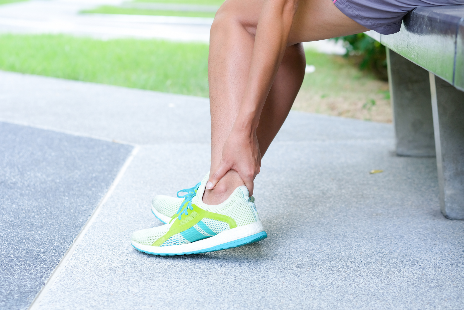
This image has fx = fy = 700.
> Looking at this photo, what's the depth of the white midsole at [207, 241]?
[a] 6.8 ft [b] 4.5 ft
b
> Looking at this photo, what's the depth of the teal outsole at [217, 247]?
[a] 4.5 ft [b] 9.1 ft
a
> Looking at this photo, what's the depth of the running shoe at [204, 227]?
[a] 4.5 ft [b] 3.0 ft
a
